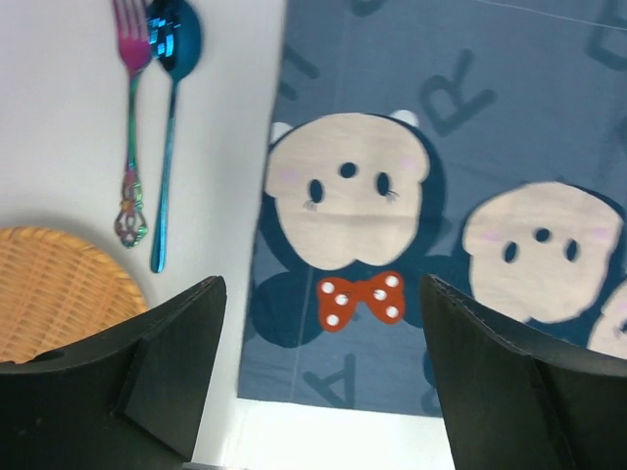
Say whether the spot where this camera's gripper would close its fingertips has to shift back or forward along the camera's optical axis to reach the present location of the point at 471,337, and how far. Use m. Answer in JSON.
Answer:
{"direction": "back", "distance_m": 0.054}

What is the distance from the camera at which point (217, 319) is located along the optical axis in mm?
137

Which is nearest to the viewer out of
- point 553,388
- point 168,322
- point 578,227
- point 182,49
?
point 553,388

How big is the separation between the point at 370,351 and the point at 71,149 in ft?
0.984

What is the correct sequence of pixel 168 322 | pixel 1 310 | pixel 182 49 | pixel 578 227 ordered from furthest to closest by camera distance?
pixel 578 227
pixel 1 310
pixel 182 49
pixel 168 322

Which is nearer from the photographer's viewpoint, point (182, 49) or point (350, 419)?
point (182, 49)

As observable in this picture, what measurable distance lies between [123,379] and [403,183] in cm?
27.5

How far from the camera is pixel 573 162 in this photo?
32.2cm

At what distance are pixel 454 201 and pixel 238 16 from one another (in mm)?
224

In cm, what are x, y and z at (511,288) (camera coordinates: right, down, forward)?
(17.4, 4.7, 34.2)

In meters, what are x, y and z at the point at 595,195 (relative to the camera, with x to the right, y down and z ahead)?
(0.241, -0.035, 0.329)

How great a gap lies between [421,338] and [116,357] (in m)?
0.312

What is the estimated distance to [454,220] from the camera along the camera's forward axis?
326mm

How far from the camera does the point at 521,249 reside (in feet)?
1.096

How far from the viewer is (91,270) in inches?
11.75

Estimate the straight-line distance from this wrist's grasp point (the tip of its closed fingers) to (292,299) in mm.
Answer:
186

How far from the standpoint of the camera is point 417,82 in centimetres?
30.2

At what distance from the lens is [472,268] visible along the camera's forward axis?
0.335 meters

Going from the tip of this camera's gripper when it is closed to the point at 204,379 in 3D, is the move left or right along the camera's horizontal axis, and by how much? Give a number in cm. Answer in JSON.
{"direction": "left", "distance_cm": 3.8}

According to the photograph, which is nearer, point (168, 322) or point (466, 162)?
point (168, 322)

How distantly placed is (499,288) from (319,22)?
269 millimetres

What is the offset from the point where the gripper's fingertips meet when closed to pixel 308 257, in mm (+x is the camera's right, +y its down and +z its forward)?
(-10, -1, 175)

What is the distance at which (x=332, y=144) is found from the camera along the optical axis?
30.6 centimetres

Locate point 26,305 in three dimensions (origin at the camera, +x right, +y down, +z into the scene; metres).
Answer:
(-0.237, 0.056, 0.307)

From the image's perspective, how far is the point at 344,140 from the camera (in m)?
0.306

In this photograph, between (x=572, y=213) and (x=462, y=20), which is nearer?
(x=462, y=20)

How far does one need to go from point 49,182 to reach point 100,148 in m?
0.050
